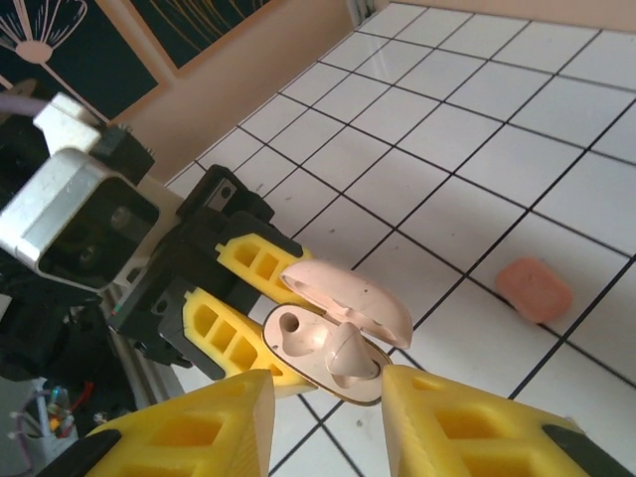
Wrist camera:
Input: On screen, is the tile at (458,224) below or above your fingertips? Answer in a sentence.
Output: The tile at (458,224) appears above the fingertips in the image.
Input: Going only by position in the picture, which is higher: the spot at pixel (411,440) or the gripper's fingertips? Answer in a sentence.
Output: In the picture, the gripper's fingertips appear higher than the spot at pixel (411,440).
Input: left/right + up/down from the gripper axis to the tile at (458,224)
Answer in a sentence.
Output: To center the tile at (458,224) on the tool axis, the gripper moves 15.1 centimetres right and 10.1 centimetres down.
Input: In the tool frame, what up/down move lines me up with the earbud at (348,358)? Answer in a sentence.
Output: The up/down offset of the earbud at (348,358) from the tool axis, in the gripper's frame, is 2.2 centimetres down.
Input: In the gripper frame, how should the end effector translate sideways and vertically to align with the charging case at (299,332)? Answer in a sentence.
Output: To center the charging case at (299,332) on the tool axis, the gripper moves 0.9 centimetres left and 2.6 centimetres down.
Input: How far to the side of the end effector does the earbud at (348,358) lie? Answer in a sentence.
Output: The lateral shift required before the jaws line up with the earbud at (348,358) is 0.8 centimetres right.
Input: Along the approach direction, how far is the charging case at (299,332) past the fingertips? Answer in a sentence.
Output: The approach depth from the fingertips to the charging case at (299,332) is about 5.2 centimetres.
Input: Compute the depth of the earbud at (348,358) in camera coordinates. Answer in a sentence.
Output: The earbud at (348,358) sits 13.3 centimetres from the camera.
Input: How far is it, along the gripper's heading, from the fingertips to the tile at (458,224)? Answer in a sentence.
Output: Along where the gripper points, the separation between its tips and the tile at (458,224) is 32.6 centimetres.
